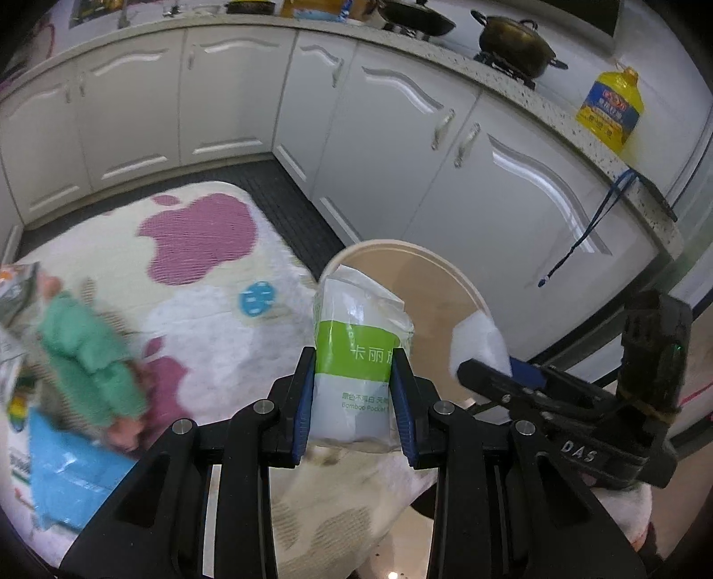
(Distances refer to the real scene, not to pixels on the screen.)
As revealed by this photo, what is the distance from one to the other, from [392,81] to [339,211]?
0.479m

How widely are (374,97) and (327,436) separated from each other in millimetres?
780

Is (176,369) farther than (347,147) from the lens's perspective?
No

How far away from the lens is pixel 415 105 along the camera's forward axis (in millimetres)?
526

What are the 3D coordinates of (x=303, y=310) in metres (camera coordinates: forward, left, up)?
(0.223, 0.041, -0.015)

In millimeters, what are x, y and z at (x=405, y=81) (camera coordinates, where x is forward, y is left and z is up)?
(516, -129, 513)

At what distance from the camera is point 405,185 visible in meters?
0.647

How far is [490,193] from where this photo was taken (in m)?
0.473

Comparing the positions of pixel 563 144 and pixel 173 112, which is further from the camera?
pixel 173 112

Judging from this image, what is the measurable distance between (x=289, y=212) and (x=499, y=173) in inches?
32.06

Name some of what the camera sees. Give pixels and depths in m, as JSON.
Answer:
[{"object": "tissue pack", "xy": [358, 351], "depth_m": 0.107}]

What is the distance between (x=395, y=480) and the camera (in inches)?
6.30

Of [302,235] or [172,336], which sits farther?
[302,235]

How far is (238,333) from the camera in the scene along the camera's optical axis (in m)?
0.193

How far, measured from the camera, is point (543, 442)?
55 millimetres

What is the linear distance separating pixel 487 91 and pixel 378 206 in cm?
44.4

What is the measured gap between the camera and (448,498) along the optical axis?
1.82 inches

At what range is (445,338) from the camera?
468 millimetres
